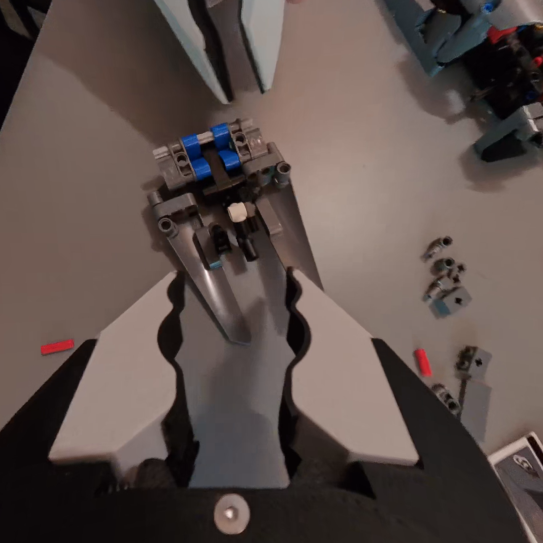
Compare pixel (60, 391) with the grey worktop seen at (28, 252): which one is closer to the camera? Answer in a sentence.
Of pixel (60, 391) and the grey worktop seen at (28, 252), nearest the camera position is pixel (60, 391).
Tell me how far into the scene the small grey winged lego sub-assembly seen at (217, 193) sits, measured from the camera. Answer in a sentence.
The small grey winged lego sub-assembly seen at (217, 193) is at a depth of 17 cm.
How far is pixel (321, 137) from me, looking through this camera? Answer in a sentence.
From where the picture was taken, pixel (321, 137) is about 21 cm away.
